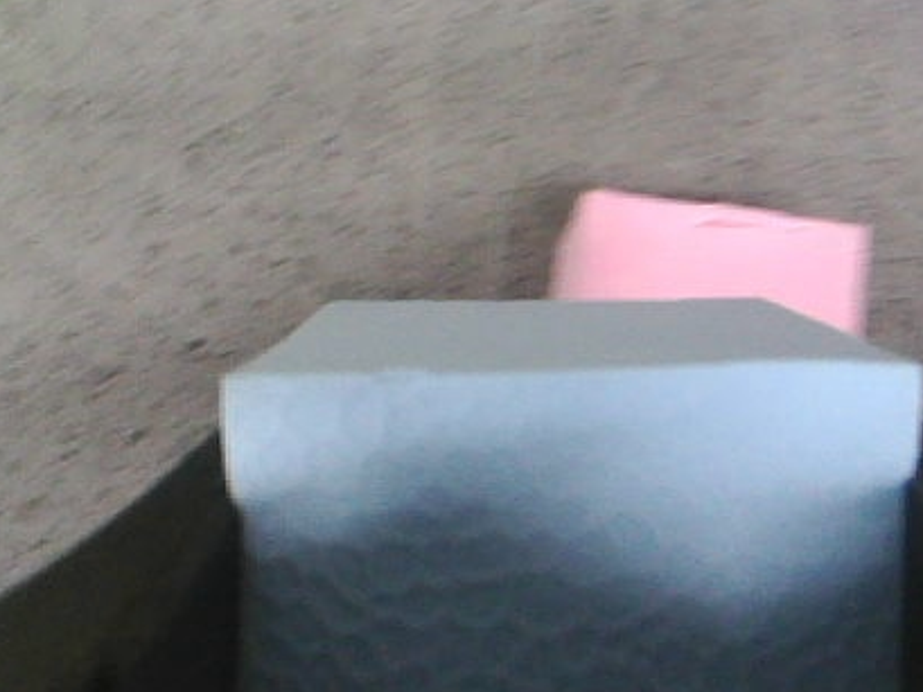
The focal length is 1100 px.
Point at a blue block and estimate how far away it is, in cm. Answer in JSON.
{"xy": [576, 546], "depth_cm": 9.2}
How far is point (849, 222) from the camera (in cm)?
30.5
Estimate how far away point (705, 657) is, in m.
0.09
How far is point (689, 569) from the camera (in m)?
0.09
